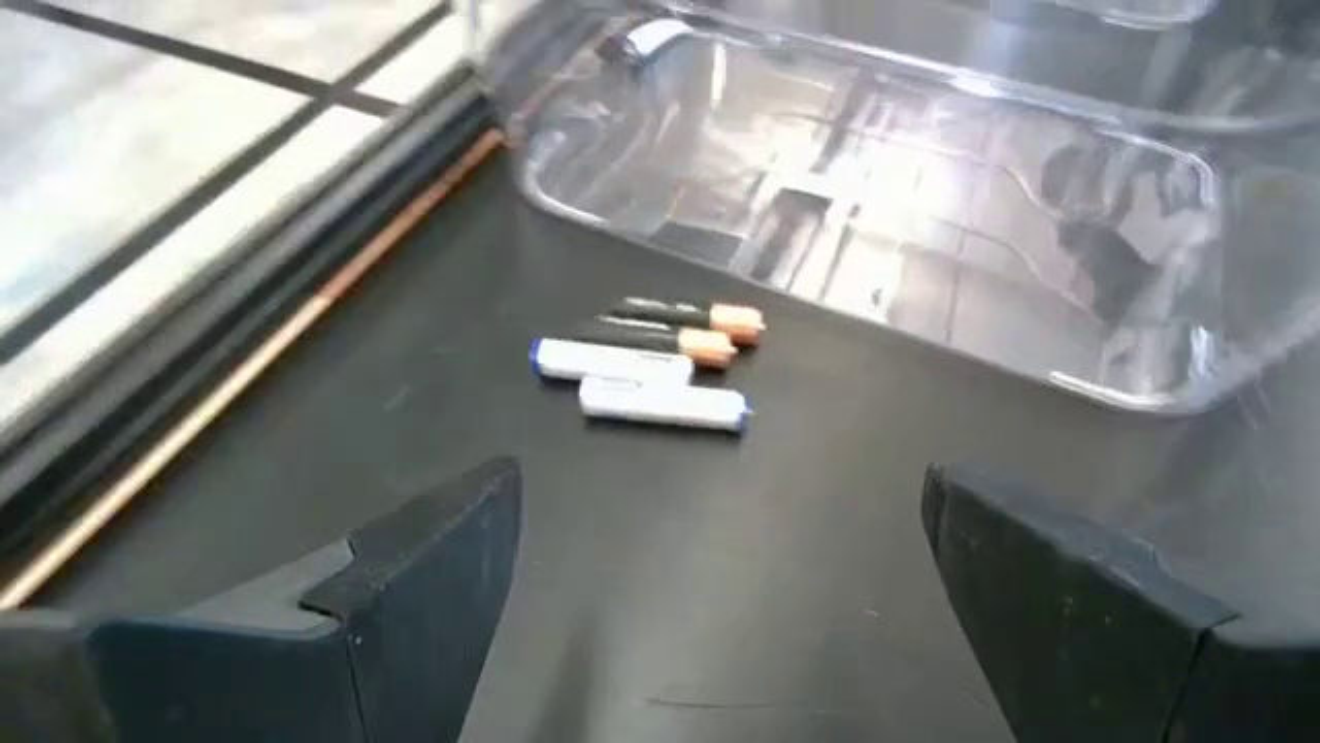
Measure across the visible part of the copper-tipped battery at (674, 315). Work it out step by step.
True span ≈ 4.5 cm
Edges: (613, 308), (763, 327)
Span in the image = sqrt((763 - 613)^2 + (327 - 308)^2) = 151 px
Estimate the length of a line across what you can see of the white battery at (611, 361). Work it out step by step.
True span ≈ 4.6 cm
Edges: (530, 357), (693, 366)
Span in the image = sqrt((693 - 530)^2 + (366 - 357)^2) = 163 px
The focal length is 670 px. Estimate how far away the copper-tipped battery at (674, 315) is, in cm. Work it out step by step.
Distance from the camera = focal length * true span / span in the image = 670 * 4.5 / 151 = 20.0 cm
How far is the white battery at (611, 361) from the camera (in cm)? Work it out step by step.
Distance from the camera = focal length * true span / span in the image = 670 * 4.6 / 163 = 18.9 cm
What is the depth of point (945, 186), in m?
0.244
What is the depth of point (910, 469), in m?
0.175
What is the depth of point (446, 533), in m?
0.077
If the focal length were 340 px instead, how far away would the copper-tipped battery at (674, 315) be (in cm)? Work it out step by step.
Distance from the camera = focal length * true span / span in the image = 340 * 4.5 / 151 = 10.1 cm
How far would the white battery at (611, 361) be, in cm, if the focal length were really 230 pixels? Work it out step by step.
Distance from the camera = focal length * true span / span in the image = 230 * 4.6 / 163 = 6.5 cm
